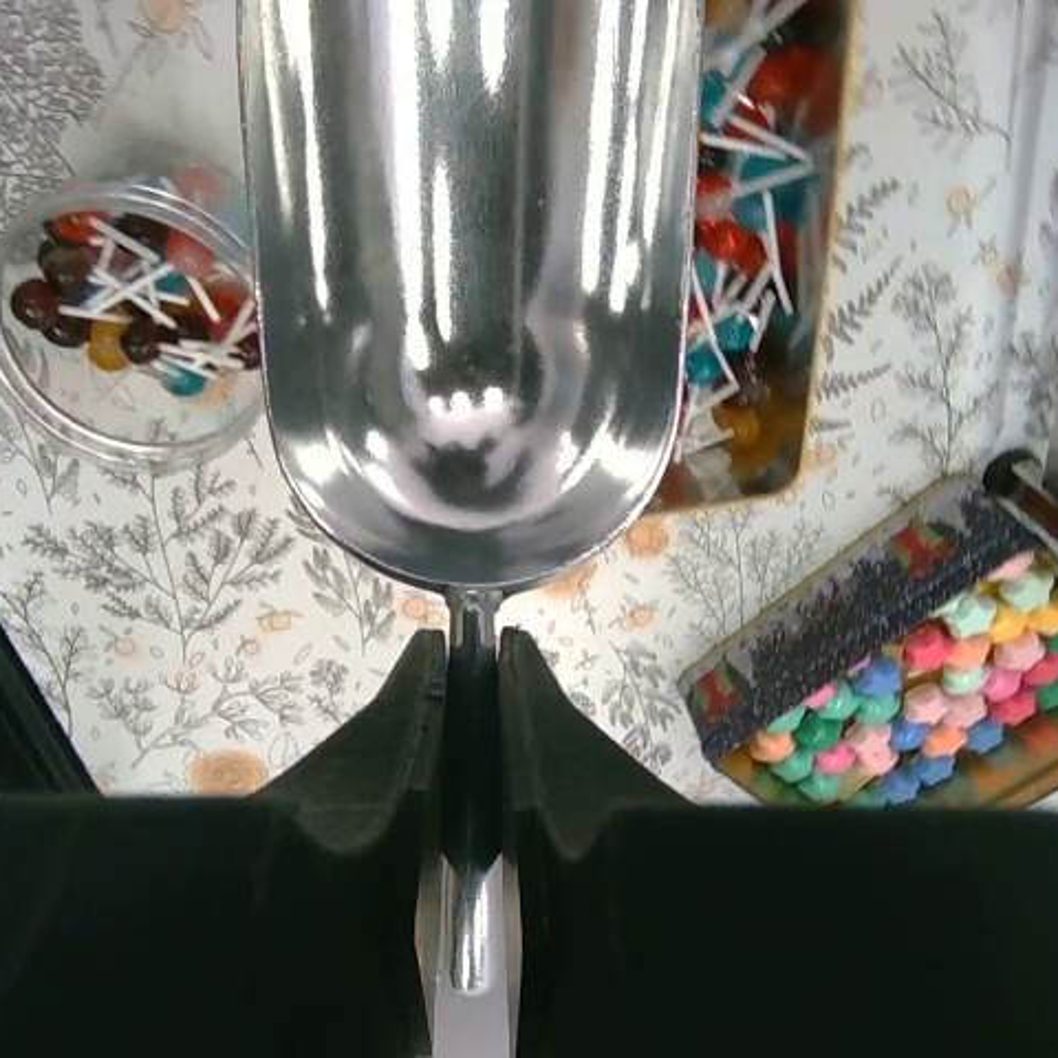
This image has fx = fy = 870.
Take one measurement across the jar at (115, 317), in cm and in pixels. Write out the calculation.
Real size ≈ 10.8 cm
Edge pixels: (105, 162), (126, 467)
Size in the image = √((126 − 105)² + (467 − 162)²) = 306 px
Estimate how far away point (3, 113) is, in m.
0.260
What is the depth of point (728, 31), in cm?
25.5
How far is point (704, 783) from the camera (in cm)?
48.6
